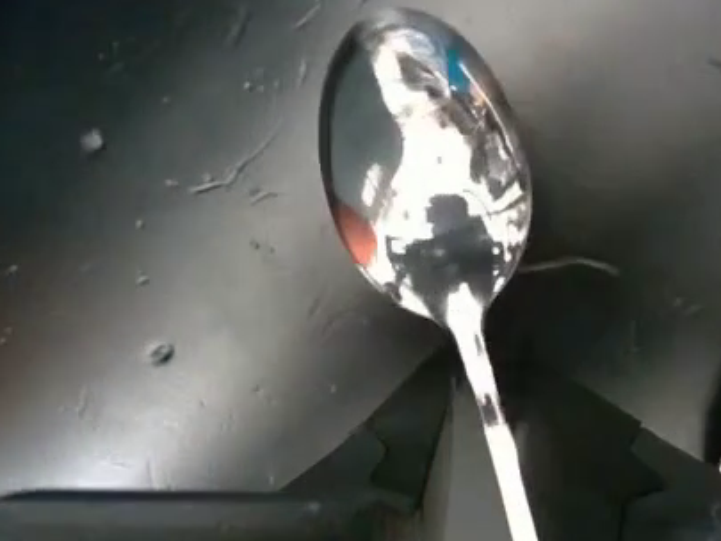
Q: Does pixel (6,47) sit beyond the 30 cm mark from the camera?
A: No
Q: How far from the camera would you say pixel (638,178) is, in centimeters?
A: Approximately 10.3 cm
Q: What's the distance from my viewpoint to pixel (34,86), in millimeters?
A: Approximately 127 mm
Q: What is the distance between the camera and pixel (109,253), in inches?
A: Approximately 5.1 in
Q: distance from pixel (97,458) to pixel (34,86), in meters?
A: Approximately 0.084 m
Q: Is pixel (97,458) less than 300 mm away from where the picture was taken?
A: Yes
